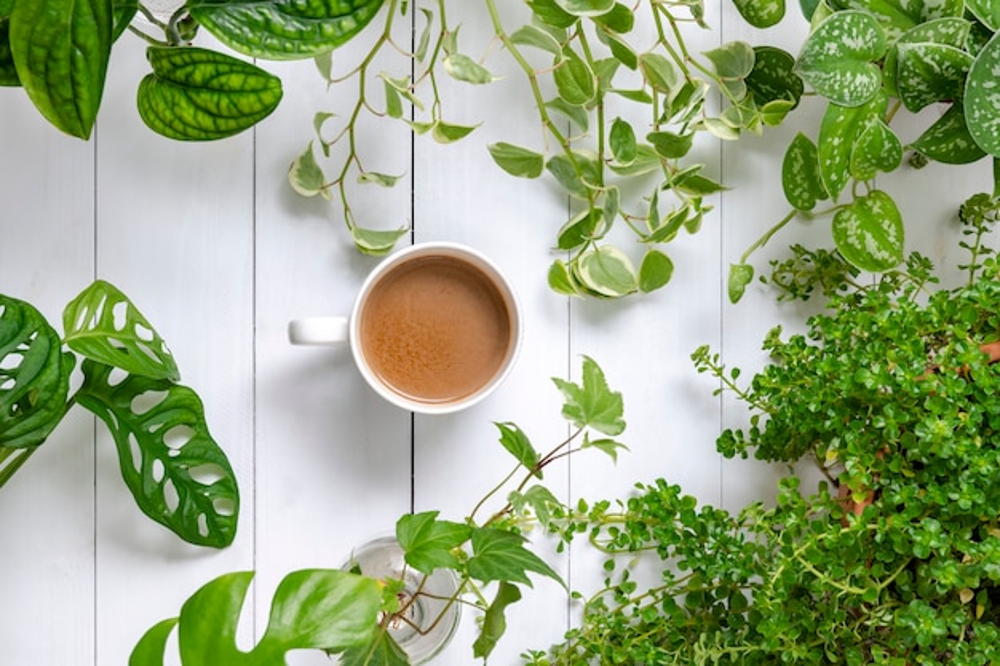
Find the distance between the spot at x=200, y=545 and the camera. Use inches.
35.5 in
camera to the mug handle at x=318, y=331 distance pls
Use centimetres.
86.0 cm
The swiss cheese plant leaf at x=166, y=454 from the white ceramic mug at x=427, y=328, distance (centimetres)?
15.0 cm
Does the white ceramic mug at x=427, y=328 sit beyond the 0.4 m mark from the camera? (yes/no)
yes
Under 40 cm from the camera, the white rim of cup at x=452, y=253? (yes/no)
no
